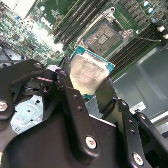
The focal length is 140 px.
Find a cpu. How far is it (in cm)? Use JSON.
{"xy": [88, 73], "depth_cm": 14.6}
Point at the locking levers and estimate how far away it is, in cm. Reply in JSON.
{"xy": [146, 38], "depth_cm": 27.0}
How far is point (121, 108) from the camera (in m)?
0.110
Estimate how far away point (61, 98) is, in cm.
8.8
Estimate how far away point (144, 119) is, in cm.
10.9
